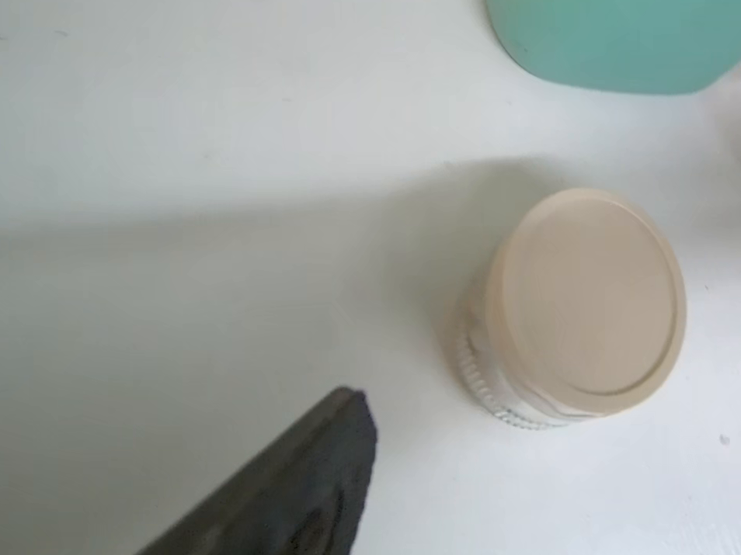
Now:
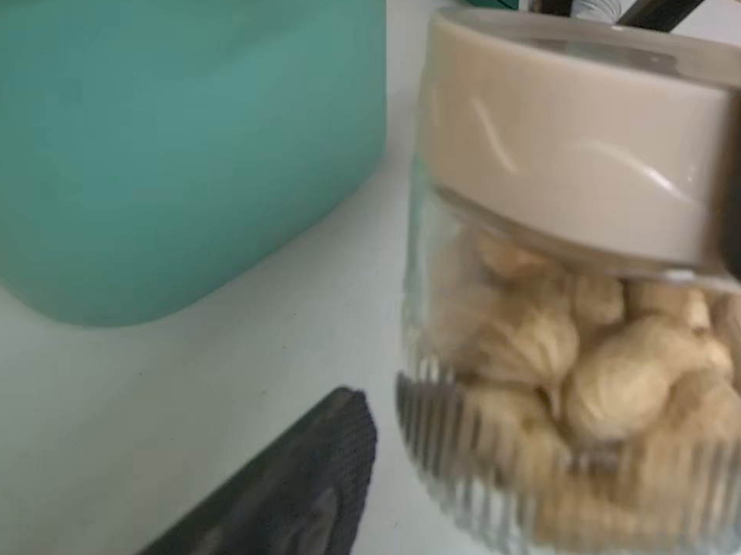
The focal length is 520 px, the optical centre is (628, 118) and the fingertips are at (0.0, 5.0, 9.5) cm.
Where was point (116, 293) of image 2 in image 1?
[539, 46]
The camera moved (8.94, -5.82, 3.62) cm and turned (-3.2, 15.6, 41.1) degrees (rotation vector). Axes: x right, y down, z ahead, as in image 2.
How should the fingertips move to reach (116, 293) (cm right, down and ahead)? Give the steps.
In image 1: (539, 46)
Lens distortion: small
With the camera's turn undone = (539, 46) rotated by (3.2, -15.6, -41.1) degrees = (354, 147)
Disparity in x = 354 − 116 = 238 px
Pixels from centre = 354 − 628 = -274 px
Depth = (focal length × move right − pixels from centre × move ahead) ÷ disparity = (520 × 8.94 − (-274) × 3.62) ÷ 238 = (4648.8 − (-991.88)) ÷ 238 = 5640.68 ÷ 238 = 23.7 cm
Right of the camera ≈ -23.4 cm
Down from the camera ≈ 7.5 cm
Offset = (right, down, depth) − fingertips = (-23.4, 7.5, 23.7) − (0.0, 5.0, 9.5) = (-23.4, 2.5, 14.2) cm
Between the fingers? no
